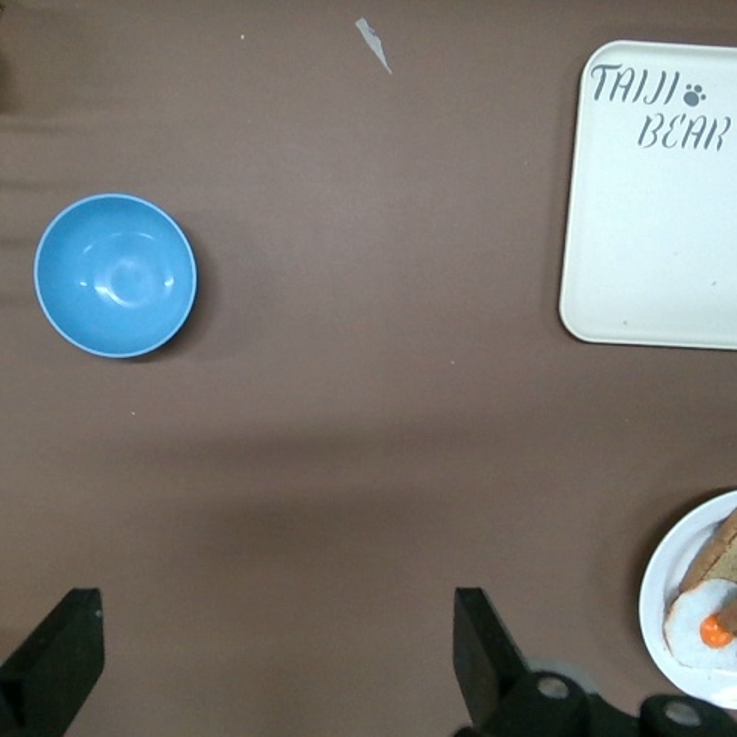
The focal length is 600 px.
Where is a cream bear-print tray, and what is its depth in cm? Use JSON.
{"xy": [687, 226], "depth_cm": 54.5}
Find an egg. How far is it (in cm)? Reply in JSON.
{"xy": [697, 637], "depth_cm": 55.7}
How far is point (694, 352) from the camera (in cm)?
55.7
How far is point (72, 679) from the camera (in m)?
0.132
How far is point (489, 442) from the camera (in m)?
0.563
